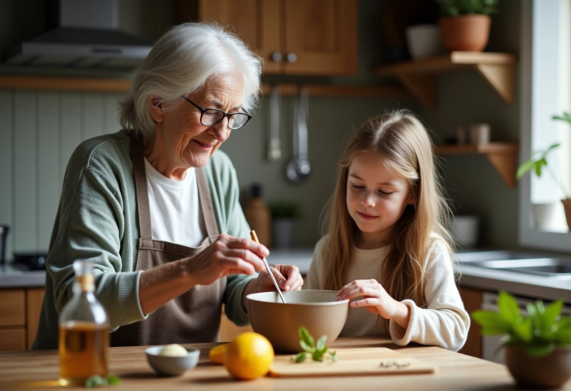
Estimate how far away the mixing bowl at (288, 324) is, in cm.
123.1
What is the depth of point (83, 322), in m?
1.006
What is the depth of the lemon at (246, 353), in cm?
108.0
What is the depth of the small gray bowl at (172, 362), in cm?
109.5
